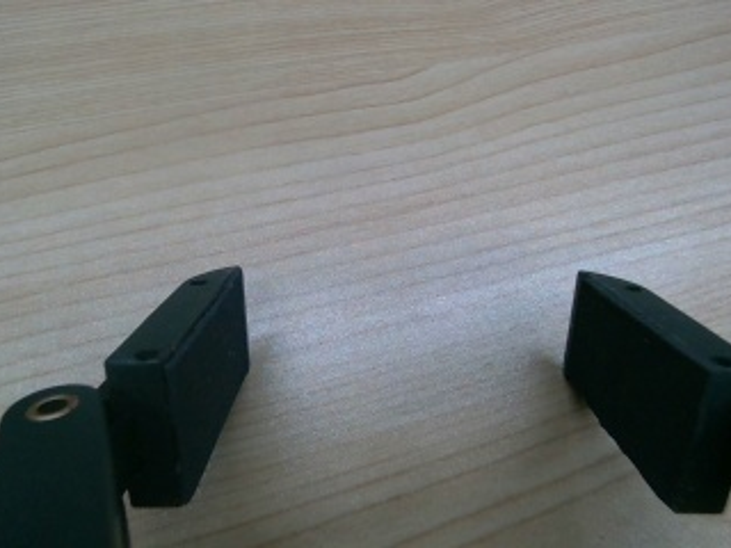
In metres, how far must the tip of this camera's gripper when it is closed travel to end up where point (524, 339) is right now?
0.029

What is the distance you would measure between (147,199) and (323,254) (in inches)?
1.97

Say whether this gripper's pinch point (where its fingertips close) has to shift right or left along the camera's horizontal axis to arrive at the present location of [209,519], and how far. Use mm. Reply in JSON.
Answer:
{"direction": "left", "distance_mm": 39}

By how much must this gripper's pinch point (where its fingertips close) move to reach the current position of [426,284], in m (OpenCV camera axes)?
(0.006, -0.005, 0.007)

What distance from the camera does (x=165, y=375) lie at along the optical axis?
0.065 m

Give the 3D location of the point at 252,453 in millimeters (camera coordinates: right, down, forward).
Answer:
(-23, 37, 101)

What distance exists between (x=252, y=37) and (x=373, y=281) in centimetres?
9.8

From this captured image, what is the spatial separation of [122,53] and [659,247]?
168mm

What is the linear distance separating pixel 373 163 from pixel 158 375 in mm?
90

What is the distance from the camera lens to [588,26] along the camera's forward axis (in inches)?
6.59

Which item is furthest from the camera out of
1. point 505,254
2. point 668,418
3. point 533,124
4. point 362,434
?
point 533,124

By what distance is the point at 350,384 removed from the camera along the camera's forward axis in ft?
0.355

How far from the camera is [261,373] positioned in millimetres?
109

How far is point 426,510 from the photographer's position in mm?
96

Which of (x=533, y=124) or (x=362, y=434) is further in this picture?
(x=533, y=124)

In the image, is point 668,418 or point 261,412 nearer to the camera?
point 668,418

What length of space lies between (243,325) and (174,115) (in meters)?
0.082

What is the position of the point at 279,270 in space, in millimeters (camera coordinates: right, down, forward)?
(-21, -1, 121)

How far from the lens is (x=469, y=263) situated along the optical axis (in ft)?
0.403

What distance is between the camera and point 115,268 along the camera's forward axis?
0.121 meters

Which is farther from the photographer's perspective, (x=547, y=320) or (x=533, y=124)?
(x=533, y=124)

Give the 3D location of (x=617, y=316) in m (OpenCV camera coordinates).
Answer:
(0.039, 0.007, 0.077)

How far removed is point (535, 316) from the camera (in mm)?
116

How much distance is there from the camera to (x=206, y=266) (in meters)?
0.122

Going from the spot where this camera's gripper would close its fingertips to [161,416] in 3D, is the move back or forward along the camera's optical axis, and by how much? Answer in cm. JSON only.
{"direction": "back", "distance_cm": 4.7}

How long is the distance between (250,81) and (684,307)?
0.441 ft

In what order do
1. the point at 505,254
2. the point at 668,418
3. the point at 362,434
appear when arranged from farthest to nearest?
the point at 505,254
the point at 362,434
the point at 668,418
